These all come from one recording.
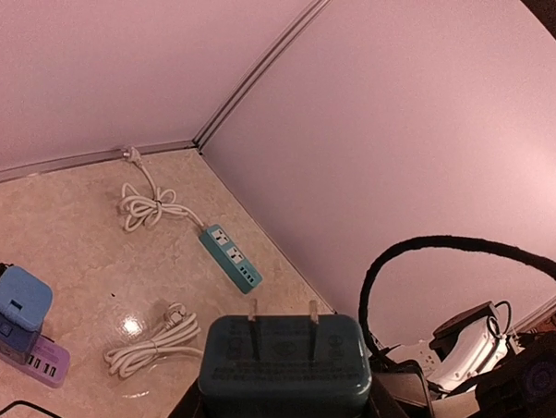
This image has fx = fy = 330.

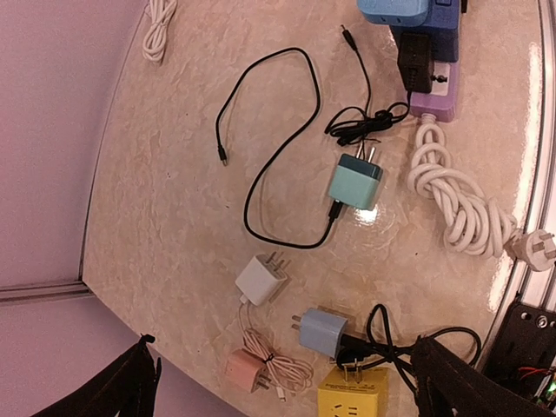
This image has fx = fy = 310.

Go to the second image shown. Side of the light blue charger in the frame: right.
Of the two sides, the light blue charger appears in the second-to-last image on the left.
